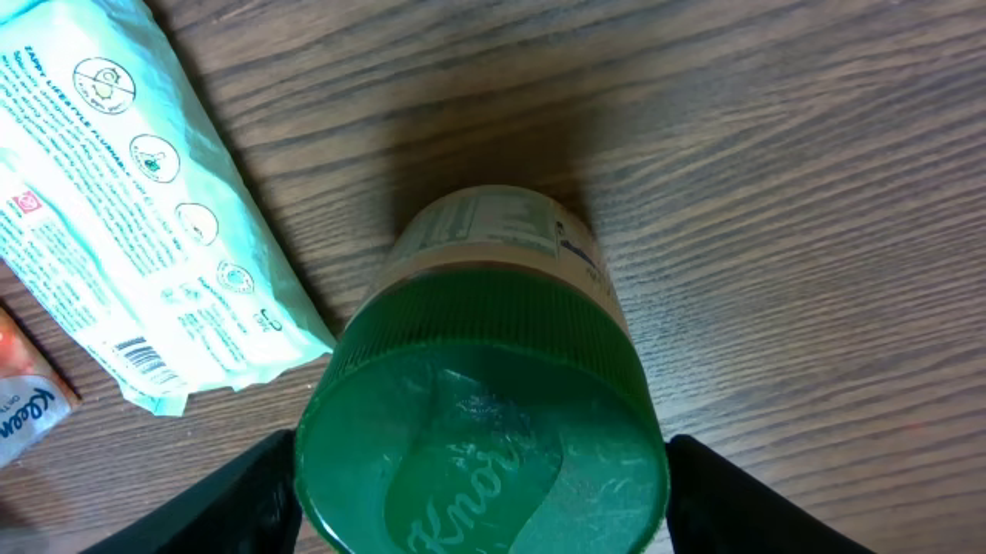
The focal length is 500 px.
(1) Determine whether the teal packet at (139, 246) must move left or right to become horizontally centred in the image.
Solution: right
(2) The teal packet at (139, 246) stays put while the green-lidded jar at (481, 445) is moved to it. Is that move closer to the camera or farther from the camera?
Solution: farther
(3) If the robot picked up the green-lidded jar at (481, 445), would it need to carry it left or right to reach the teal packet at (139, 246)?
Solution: left
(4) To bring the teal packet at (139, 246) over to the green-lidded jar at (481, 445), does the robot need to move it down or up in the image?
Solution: down
